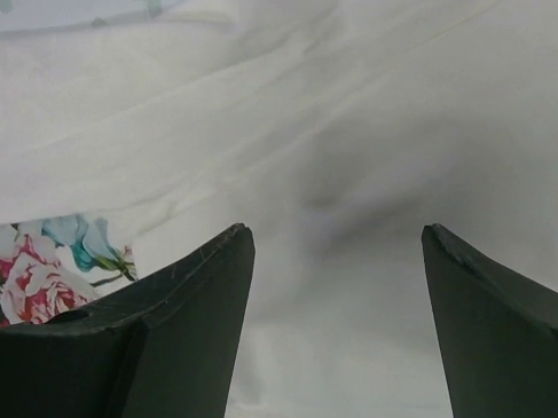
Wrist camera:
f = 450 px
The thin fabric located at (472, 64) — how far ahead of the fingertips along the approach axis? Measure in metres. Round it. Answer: 0.05 m
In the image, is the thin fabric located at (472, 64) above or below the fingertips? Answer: above
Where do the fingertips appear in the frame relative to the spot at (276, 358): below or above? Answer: above
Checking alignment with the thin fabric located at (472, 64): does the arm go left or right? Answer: right
